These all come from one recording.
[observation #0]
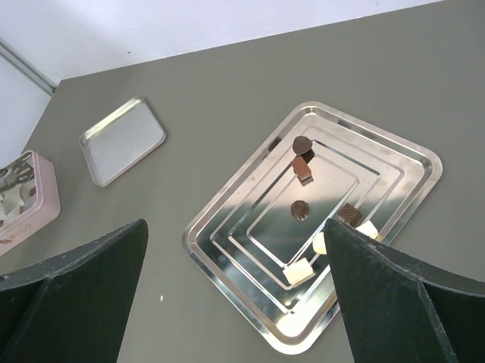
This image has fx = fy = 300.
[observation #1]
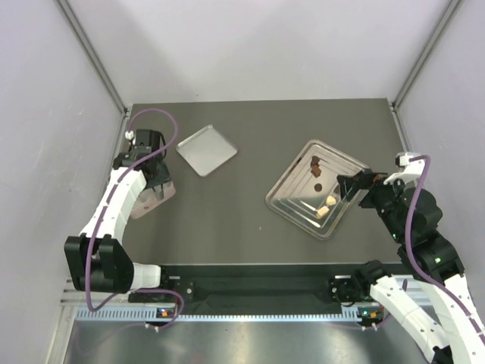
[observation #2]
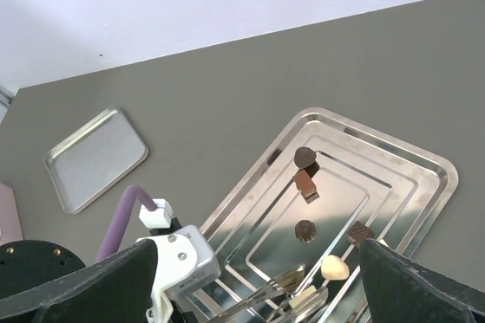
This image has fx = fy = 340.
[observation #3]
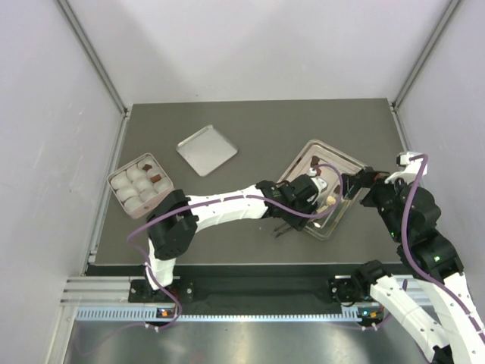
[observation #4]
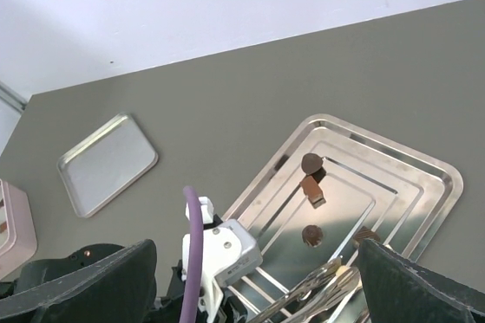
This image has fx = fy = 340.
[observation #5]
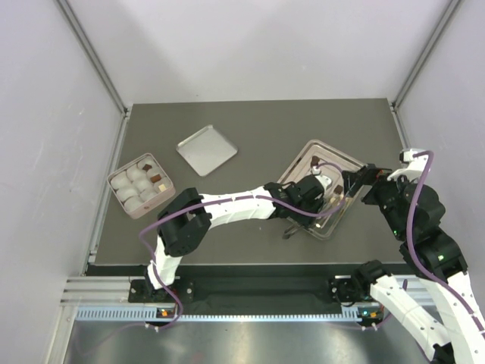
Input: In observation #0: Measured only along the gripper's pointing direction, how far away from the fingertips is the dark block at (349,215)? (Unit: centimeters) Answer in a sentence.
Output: Counting only the direction the gripper points, the dark block at (349,215) is ahead of the jaw tips by 15.4 cm.
